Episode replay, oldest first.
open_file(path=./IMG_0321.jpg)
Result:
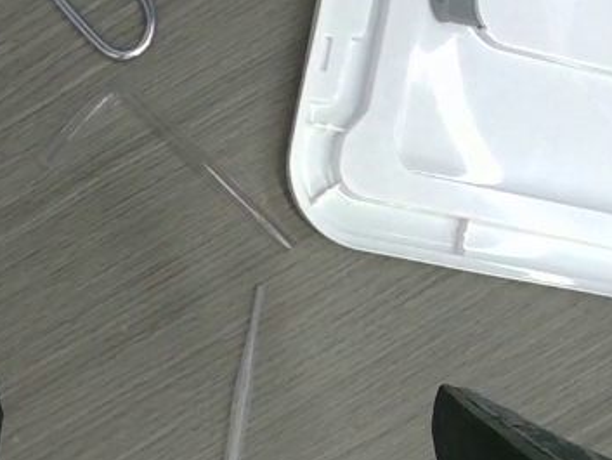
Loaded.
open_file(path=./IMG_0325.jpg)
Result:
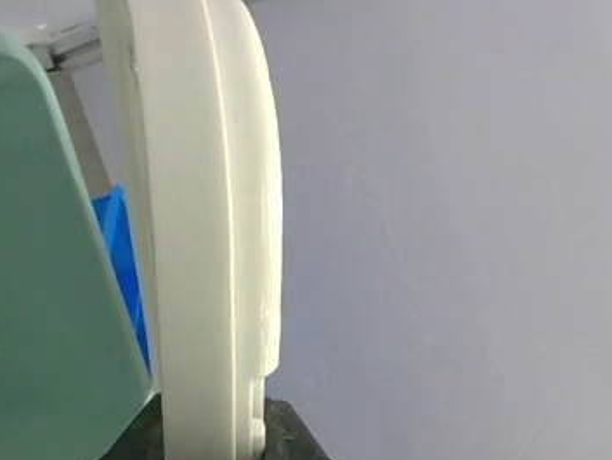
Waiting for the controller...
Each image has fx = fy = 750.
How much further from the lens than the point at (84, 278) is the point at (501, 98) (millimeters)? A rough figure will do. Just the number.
383

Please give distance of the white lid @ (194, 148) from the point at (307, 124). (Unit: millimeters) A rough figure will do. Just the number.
701

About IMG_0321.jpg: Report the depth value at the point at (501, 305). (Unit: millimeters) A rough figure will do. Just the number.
325

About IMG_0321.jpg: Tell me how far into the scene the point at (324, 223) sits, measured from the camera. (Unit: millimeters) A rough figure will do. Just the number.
298

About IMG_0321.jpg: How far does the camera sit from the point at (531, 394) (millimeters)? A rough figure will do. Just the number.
329

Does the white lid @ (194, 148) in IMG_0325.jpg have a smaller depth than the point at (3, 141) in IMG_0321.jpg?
Yes

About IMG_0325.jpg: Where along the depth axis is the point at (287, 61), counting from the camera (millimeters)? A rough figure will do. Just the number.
774

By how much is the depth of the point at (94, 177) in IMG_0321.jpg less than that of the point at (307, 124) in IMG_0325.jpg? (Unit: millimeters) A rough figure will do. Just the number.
493

